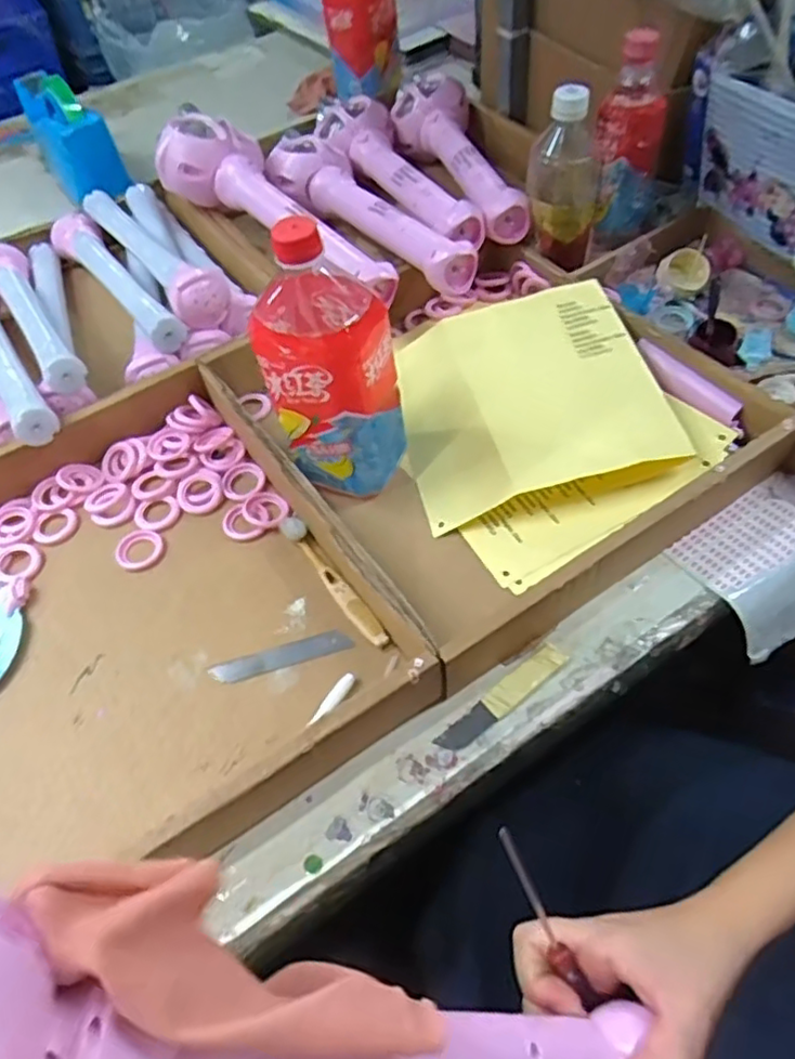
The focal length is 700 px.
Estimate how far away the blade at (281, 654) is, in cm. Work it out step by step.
Opposite edges: (213, 678), (348, 637)
True size across the line of sight ≈ 10.2 cm
Size in the image = √((348 − 213)² + (678 − 637)²) = 141 px
Distance = focal length × true size ÷ size in the image = 700 × 10.2 ÷ 141 = 50.6 cm
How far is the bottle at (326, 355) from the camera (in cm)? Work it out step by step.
Opposite edges: (302, 215), (340, 493)
True size across the line of sight ≈ 20.8 cm
Size in the image = √((340 − 302)² + (493 − 215)²) = 281 px
Distance = focal length × true size ÷ size in the image = 700 × 20.8 ÷ 281 = 51.8 cm
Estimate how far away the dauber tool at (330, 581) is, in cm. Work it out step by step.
Opposite edges: (285, 518), (385, 648)
True size across the line of sight ≈ 12.4 cm
Size in the image = √((385 − 285)² + (648 − 518)²) = 164 px
Distance = focal length × true size ÷ size in the image = 700 × 12.4 ÷ 164 = 52.9 cm
